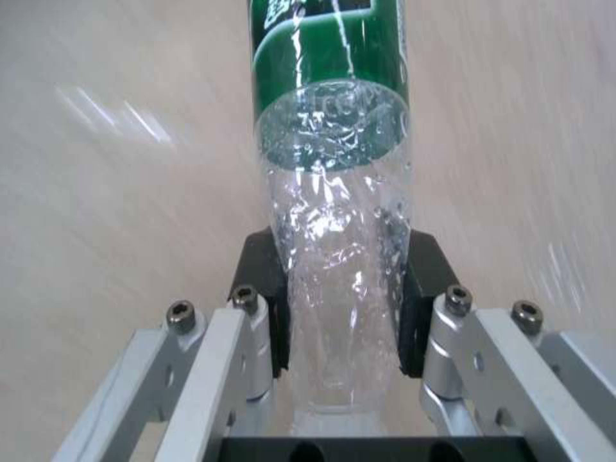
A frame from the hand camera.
pixel (96,356) distance from viewpoint: 207 millimetres.
pixel (28,240) depth (from camera): 245 millimetres.
which farther pixel (86,140) or pixel (153,256): Pixel (86,140).
est. distance pixel (78,283) to pixel (42,43): 288 millimetres.
pixel (42,43) depth from viewpoint: 374 millimetres.
which nearer pixel (78,283) or pixel (131,24): Pixel (78,283).
